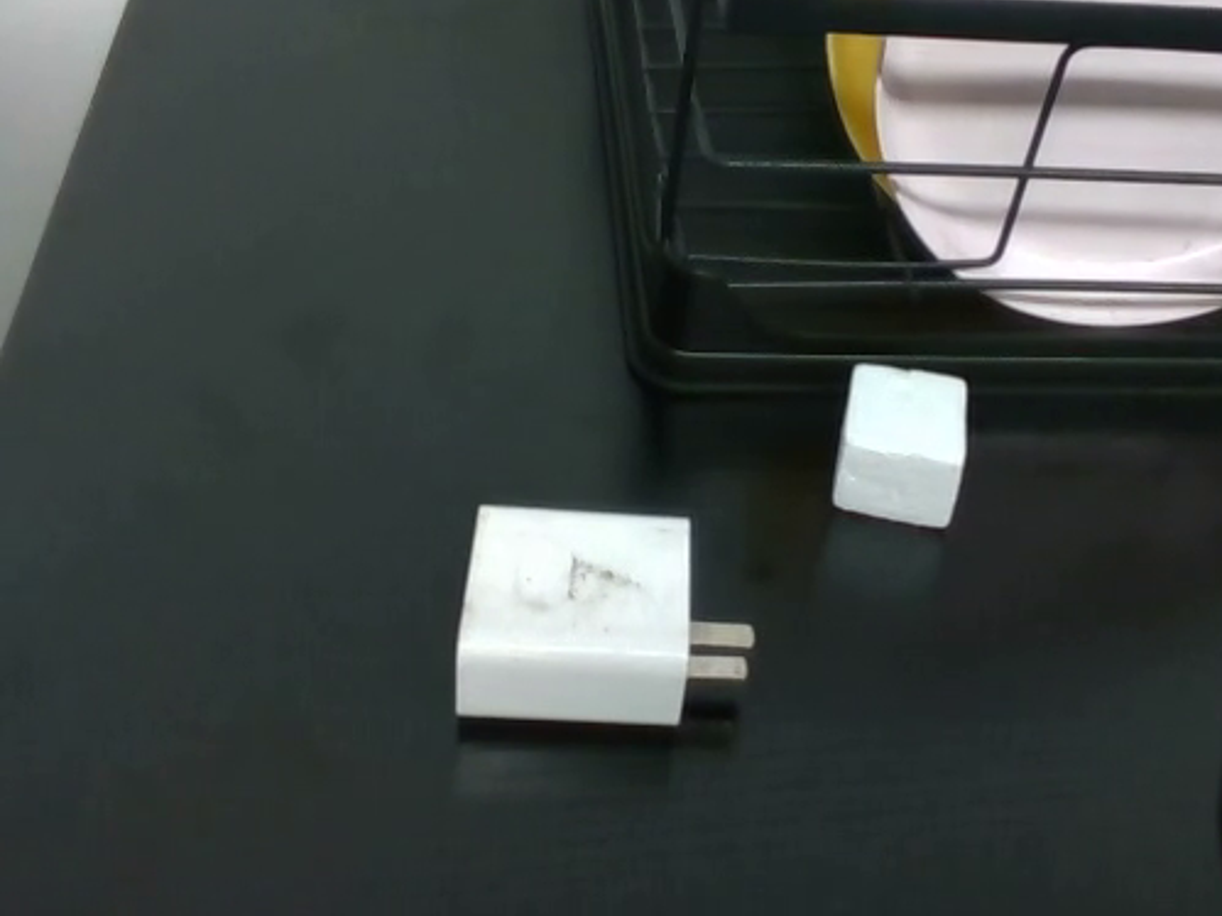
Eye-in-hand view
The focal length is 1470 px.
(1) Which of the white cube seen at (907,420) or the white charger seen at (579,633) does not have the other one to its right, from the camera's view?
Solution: the white cube
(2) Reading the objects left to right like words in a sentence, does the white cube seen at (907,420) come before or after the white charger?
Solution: after
